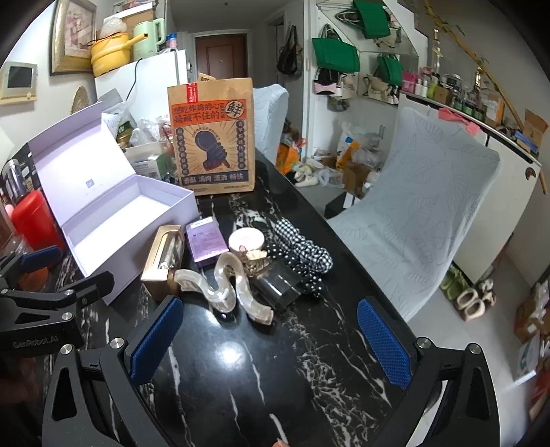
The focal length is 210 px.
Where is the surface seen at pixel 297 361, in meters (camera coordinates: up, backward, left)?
(-0.131, -0.191, -0.028)

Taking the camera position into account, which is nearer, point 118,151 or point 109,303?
point 109,303

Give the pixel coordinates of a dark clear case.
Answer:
[280, 284]

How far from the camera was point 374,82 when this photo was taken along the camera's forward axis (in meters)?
1.653

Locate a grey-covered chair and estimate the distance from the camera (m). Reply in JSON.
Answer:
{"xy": [423, 210], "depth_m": 0.582}

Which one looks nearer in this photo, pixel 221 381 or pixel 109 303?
pixel 221 381

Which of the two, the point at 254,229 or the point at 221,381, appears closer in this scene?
the point at 221,381

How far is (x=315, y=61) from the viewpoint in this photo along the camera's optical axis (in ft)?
4.628

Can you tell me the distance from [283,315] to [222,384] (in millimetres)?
106

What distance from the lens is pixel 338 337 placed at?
0.209m

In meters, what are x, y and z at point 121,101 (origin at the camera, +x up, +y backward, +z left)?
(0.439, -0.465, 0.493)

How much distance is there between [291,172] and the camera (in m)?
2.003

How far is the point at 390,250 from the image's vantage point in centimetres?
64.9

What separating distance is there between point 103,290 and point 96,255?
273mm

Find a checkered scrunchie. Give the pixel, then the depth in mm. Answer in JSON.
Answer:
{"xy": [303, 251], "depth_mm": 267}

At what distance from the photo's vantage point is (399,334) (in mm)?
70

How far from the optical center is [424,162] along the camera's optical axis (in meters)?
0.563

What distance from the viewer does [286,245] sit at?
29.7 cm

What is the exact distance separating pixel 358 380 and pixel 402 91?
5.865ft

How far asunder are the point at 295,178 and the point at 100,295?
1946 millimetres
